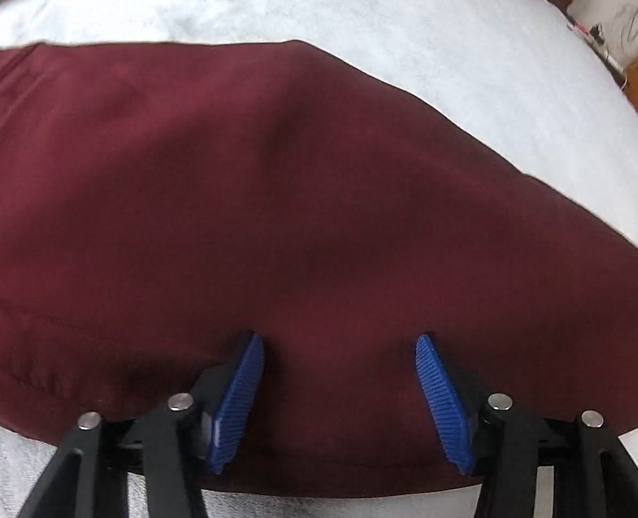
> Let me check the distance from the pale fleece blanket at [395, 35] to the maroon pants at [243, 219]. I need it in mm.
262
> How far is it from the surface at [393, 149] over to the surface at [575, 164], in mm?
242
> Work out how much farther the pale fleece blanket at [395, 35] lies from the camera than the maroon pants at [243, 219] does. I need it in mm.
135
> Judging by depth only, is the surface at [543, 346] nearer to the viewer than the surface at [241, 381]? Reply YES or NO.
NO.
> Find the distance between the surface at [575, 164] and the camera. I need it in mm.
252
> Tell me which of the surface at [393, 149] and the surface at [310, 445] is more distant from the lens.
surface at [393, 149]
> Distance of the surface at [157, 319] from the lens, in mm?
109
